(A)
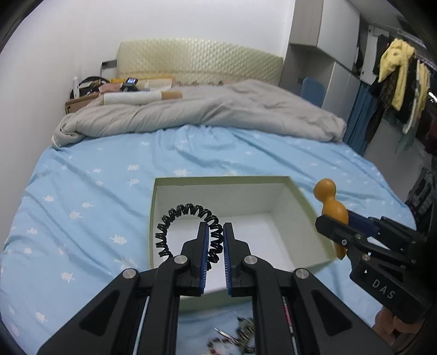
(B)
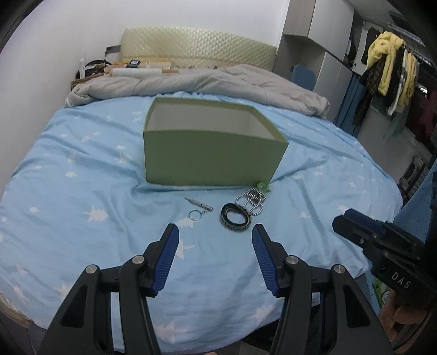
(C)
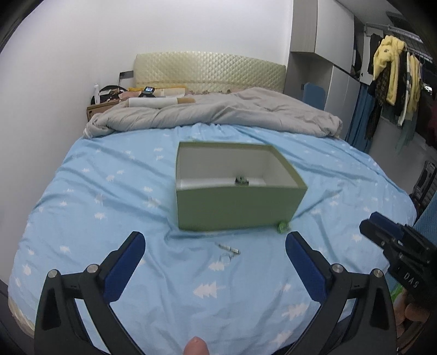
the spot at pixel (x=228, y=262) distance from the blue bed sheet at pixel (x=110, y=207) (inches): 11.3
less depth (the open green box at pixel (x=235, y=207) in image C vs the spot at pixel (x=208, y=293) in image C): spot at pixel (x=208, y=293) in image C
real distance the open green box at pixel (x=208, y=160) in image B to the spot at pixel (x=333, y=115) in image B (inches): 100.7
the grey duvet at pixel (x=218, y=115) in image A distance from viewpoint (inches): 25.5
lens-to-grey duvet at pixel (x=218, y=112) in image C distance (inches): 31.1
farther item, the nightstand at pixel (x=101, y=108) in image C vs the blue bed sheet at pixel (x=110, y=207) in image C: nightstand
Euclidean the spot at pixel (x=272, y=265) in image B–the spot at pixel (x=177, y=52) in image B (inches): 76.0
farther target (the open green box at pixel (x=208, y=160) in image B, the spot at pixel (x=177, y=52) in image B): spot at pixel (x=177, y=52) in image B
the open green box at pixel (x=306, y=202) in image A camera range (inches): 10.1
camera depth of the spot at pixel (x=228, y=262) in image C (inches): 10.4
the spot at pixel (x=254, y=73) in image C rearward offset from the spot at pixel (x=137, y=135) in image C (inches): 37.3
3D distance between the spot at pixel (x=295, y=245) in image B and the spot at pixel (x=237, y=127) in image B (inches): 12.5
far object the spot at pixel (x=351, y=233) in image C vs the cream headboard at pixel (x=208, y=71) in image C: cream headboard at pixel (x=208, y=71) in image C
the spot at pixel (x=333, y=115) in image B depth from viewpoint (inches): 73.9
